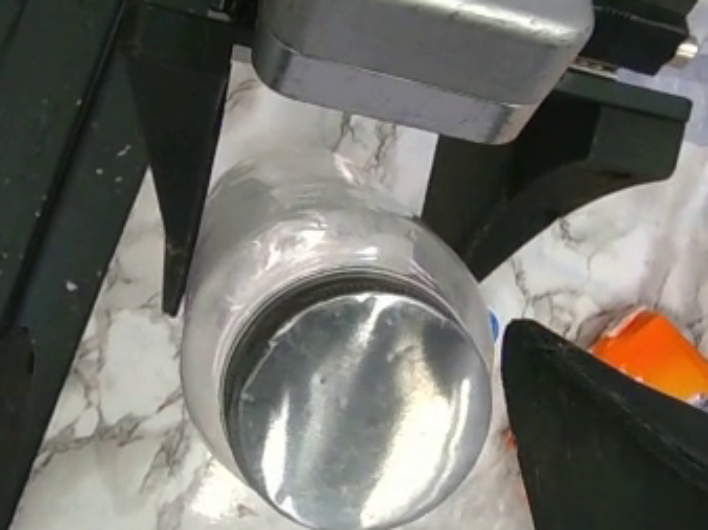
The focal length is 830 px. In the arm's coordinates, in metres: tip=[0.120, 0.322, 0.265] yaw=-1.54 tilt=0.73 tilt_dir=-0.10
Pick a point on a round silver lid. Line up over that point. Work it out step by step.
Round silver lid: pixel (359, 386)
Spot straight below the gripper: (261, 334)
Gap right in the picture ≈ 0.018 m
Gap up in the picture ≈ -0.011 m
Picture right, in the arm's axes = (cos(yaw), sin(yaw)) = (cos(-1.54), sin(-1.54)) = (0.031, -1.000)
Picture up, in the arm's axes = (-sin(yaw), cos(yaw)) = (1.000, 0.031)
Move = gap right × picture right + gap up × picture up = 0.018 × (0.031, -1.000) + (-0.011) × (1.000, 0.031) = (-0.010, -0.018) m
Target = tip + move = (0.120, 0.322) + (-0.010, -0.018) = (0.110, 0.304) m
Length of the move = √((-0.010)² + (-0.018)²) = 0.021 m
Lined up before the move (within 0.02 m)? 0.021 ≥ 0.02, so no
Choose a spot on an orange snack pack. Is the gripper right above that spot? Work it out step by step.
Orange snack pack: pixel (648, 348)
Spot straight below the gripper: (261, 334)
Gap right in the picture ≈ 0.207 m
Gap up in the picture ≈ -0.078 m
Picture right, in the arm's axes = (cos(yaw), sin(yaw)) = (cos(-1.54), sin(-1.54)) = (0.031, -1.000)
Picture up, in the arm's axes = (-sin(yaw), cos(yaw)) = (1.000, 0.031)
Move = gap right × picture right + gap up × picture up = 0.207 × (0.031, -1.000) + (-0.078) × (1.000, 0.031) = (-0.072, -0.209) m
Target = tip + move = (0.120, 0.322) + (-0.072, -0.209) = (0.048, 0.113) m
Length of the move = √((-0.072)² + (-0.209)²) = 0.221 m
Lined up (within 0.02 m)? 0.221 ≥ 0.02, so no
